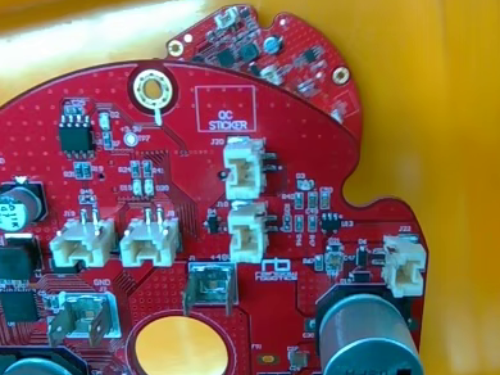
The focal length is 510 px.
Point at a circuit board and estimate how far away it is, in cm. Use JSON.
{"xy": [294, 54], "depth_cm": 20.4}
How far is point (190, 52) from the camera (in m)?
0.21
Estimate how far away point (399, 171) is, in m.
0.23
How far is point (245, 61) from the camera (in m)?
0.21
